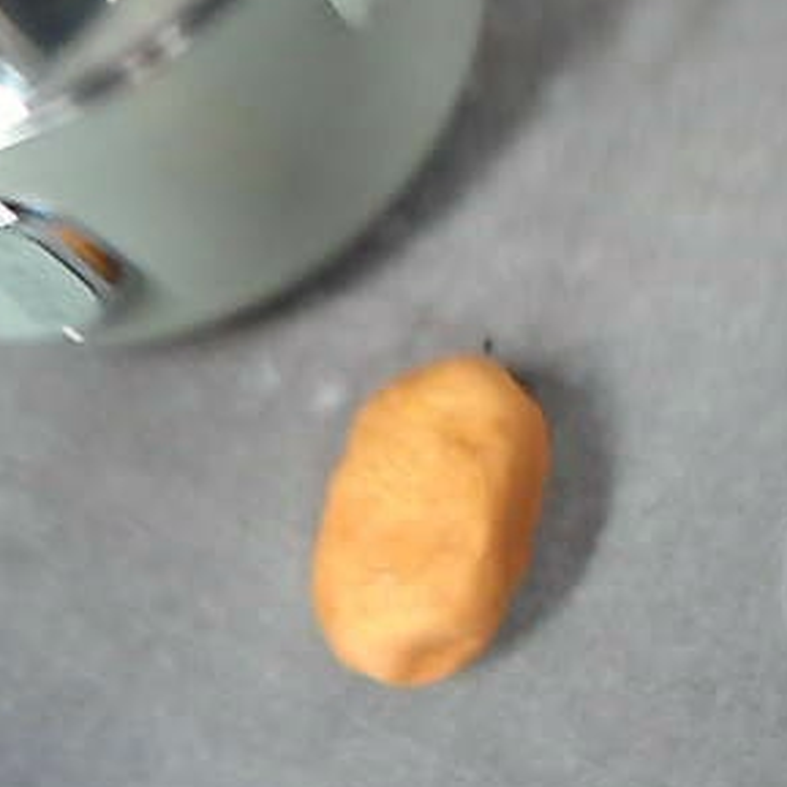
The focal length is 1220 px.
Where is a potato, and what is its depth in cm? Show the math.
Position in the image: (434, 521)
Edge pixels: (392, 685), (469, 354)
Size in the image = sqrt((469 - 392)**2 + (685 - 354)**2) = 340 px
True size ~ 9.1 cm
Distance from the camera = focal length * true size / size in the image = 1220 * 9.1 / 340 = 32.7 cm
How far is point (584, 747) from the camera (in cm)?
33.0
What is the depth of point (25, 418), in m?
0.433
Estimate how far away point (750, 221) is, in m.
0.379
